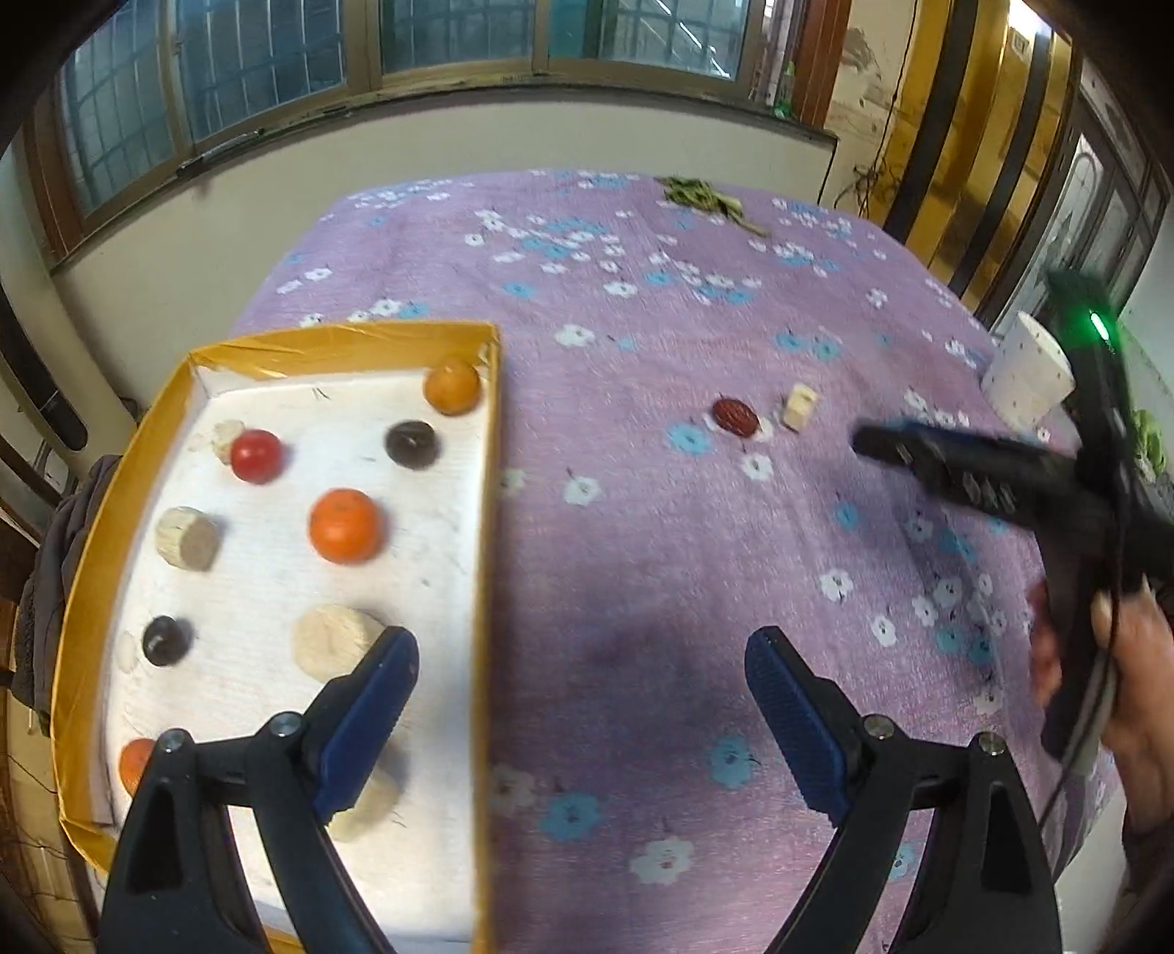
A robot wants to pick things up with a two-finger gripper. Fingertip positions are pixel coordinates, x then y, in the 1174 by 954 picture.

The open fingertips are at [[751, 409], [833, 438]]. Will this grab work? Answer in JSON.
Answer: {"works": true}

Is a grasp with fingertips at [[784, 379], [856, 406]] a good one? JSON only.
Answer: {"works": false, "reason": "misses"}

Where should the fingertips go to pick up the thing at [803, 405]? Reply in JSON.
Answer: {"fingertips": [[768, 401], [817, 432]]}

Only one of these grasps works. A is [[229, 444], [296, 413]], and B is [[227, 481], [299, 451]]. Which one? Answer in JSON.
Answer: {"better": "B", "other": "misses"}

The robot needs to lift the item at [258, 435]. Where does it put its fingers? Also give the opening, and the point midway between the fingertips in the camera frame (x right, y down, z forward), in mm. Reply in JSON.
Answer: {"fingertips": [[226, 480], [299, 446]], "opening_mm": 52, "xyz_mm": [-180, -24, 208]}

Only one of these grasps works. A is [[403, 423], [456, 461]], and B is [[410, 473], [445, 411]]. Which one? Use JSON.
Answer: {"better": "A", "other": "blocked"}

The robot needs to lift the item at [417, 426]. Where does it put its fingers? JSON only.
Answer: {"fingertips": [[372, 469], [457, 435]]}

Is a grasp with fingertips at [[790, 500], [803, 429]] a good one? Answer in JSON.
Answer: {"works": false, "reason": "misses"}

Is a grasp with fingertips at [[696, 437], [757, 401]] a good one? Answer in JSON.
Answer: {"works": true}

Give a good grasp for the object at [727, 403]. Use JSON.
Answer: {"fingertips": [[726, 459], [742, 392]]}

